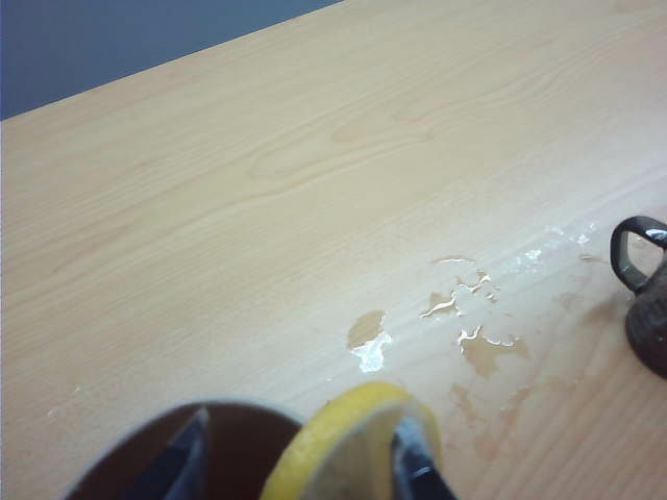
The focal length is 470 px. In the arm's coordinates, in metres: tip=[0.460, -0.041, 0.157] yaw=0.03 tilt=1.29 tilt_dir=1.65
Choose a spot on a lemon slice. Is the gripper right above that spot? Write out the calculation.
Lemon slice: pixel (350, 444)
Spot straight below the gripper: (296, 440)
Offset right in the picture ≈ 0.011 m
Offset up in the picture ≈ -0.001 m
Picture right, in the arm's axes = (cos(yaw), sin(yaw)) = (cos(0.03), sin(0.03)) = (1.000, 0.030)
Picture up, in the arm's axes = (-sin(yaw), cos(yaw)) = (-0.030, 1.000)
Move = offset right * picture right + offset up * picture up = 0.011 * (1.000, 0.030) + (-0.001) * (-0.030, 1.000) = (0.011, -0.001) m
New position = tip + move = (0.460, -0.041) + (0.011, -0.001) = (0.471, -0.042) m
Length of the move = sqrt(0.011^2 + (-0.001)^2) = 0.011 m
Lined up (within 0.02 m)? 0.011 < 0.02, so yes
